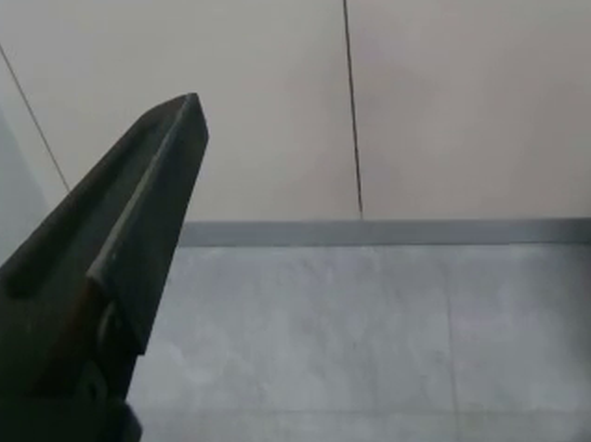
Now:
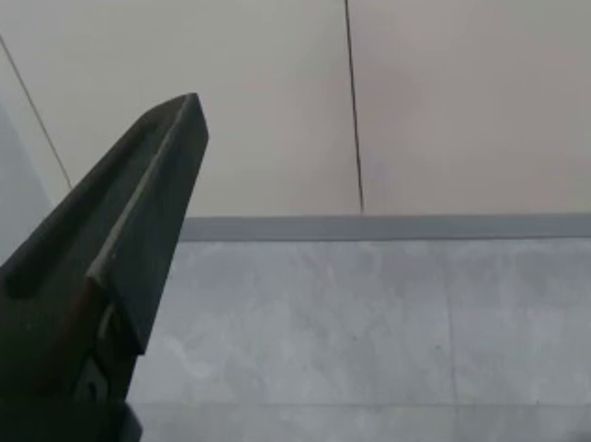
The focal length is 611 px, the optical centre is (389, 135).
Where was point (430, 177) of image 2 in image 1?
[430, 181]
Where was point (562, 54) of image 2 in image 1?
[562, 58]
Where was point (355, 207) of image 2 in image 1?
[354, 211]
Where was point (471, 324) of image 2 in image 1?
[471, 329]
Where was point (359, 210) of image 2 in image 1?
[358, 215]
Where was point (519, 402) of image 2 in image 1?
[520, 408]
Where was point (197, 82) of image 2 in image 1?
[196, 87]
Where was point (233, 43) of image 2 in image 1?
[231, 48]
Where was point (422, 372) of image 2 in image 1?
[423, 378]
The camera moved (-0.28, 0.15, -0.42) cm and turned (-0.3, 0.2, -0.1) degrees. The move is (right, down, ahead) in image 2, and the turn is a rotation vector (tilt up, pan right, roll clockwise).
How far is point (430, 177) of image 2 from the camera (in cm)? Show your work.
Match in image 1: (430, 181)
Lens distortion: small
Without the rotation = (430, 181) rotated by (0.3, -0.2, 0.1) degrees = (428, 178)
Shift in x = 428 - 430 = -2 px, too small to triangulate
Depth by eye ≈ 84.2 cm
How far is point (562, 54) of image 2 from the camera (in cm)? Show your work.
Match in image 1: (562, 58)
Lens distortion: small
Without the rotation = (562, 58) rotated by (0.3, -0.2, 0.1) degrees = (560, 55)
Shift in x = 560 - 562 = -2 px, too small to triangulate
Depth by eye ≈ 71.3 cm
